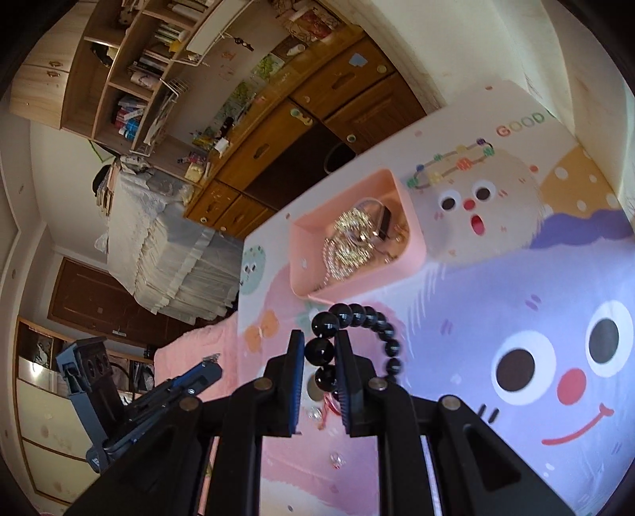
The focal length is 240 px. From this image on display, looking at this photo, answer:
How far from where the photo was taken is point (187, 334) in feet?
3.772

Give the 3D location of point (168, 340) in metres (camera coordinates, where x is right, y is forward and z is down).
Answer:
(-2.087, 2.827, 0.928)

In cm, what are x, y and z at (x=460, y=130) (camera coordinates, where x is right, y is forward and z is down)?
(19.4, 24.8, -19.7)

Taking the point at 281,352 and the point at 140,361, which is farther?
the point at 140,361

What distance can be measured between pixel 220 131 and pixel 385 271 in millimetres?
1222

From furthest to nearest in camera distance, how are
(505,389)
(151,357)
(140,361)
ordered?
1. (151,357)
2. (140,361)
3. (505,389)

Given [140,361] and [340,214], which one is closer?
[340,214]

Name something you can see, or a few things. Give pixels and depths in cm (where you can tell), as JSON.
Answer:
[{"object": "black bead bracelet", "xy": [362, 318]}, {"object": "pink tray", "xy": [417, 243], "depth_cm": 23.5}]

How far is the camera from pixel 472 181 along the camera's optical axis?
0.227m

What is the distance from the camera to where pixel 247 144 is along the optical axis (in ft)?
2.634

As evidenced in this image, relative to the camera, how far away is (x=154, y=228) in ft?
3.825

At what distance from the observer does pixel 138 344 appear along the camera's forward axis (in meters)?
2.514

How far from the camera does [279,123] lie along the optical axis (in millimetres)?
734

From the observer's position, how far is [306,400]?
313 millimetres

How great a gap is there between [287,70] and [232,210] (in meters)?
0.723

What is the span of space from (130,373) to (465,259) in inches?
126.90

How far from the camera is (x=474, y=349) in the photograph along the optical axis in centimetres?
18.7

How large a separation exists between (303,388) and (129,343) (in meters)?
3.352
